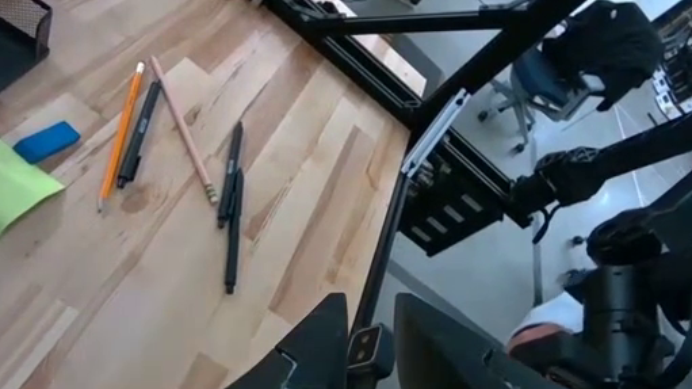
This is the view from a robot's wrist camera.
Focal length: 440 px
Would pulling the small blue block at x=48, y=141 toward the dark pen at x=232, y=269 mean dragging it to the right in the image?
yes
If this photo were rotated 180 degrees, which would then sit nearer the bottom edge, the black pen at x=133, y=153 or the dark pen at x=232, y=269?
the black pen
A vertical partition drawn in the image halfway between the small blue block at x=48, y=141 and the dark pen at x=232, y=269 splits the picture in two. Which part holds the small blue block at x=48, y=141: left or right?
left
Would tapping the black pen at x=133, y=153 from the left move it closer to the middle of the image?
yes
